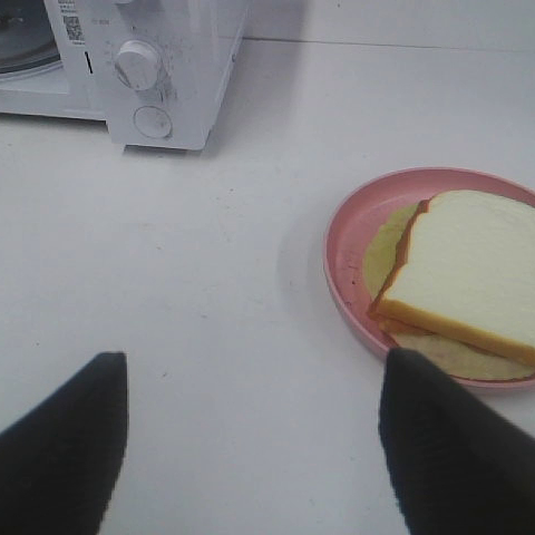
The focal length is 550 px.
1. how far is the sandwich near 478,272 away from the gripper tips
313mm.
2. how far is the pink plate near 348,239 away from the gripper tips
361mm.
